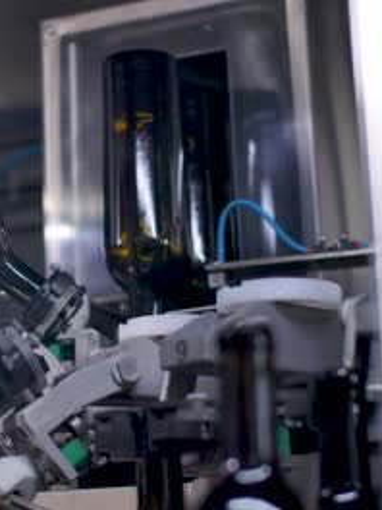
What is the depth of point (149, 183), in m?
0.97
